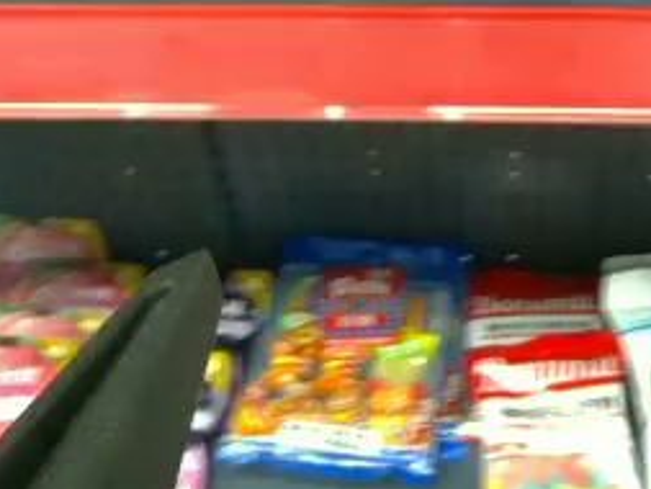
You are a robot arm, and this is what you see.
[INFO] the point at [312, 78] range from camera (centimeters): 31.8
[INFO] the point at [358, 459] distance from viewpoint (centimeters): 59.9
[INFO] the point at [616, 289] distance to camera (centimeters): 64.2
